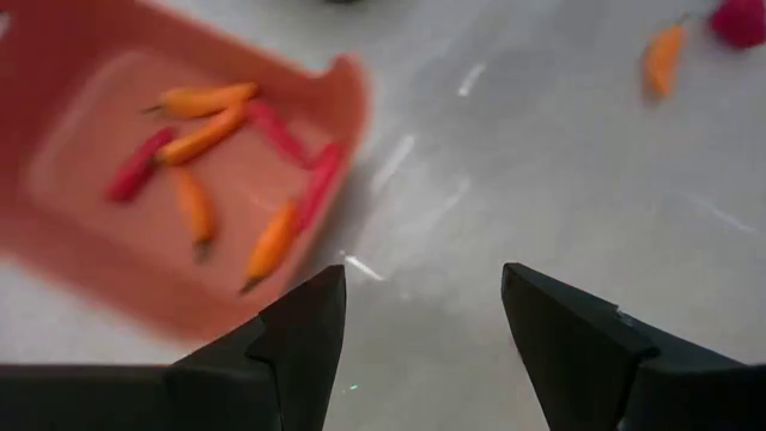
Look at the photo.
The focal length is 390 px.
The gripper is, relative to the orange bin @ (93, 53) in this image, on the right.
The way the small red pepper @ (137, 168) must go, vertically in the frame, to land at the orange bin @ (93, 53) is up.
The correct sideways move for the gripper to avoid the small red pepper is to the right.
